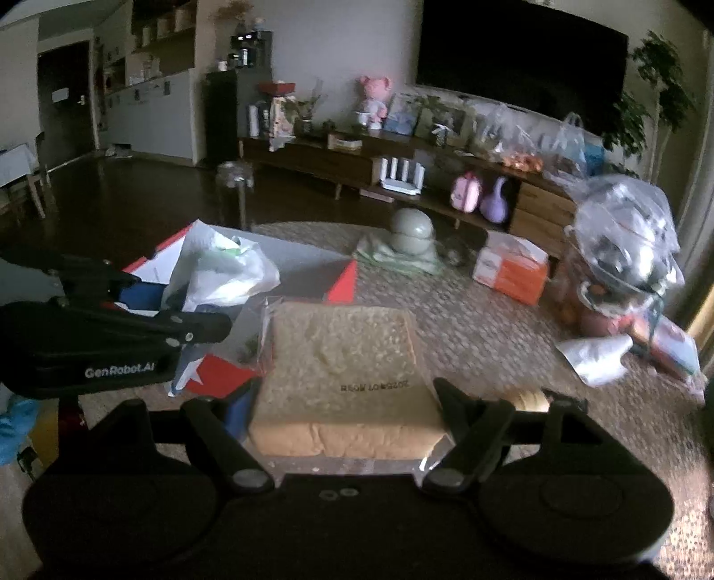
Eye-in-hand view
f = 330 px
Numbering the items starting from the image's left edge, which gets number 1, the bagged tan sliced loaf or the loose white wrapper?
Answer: the bagged tan sliced loaf
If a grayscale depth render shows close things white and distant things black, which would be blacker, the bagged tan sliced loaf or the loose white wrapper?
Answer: the loose white wrapper
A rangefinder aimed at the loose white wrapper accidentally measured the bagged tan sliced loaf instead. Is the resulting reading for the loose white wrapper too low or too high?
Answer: too low
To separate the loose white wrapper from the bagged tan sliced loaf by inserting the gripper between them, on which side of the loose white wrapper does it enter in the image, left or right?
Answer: left
